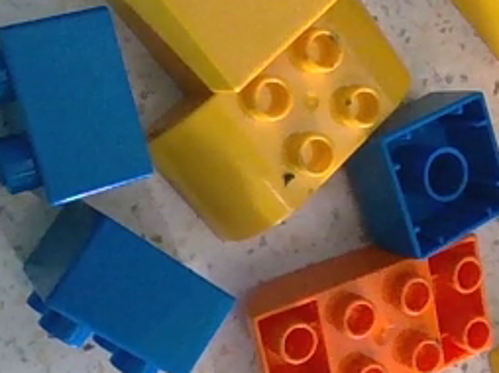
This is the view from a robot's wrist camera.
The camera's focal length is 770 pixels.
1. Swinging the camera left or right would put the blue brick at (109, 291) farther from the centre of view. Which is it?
right
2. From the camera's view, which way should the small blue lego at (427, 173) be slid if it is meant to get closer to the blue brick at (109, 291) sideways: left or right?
left
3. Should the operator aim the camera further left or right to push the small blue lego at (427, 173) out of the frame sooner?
left
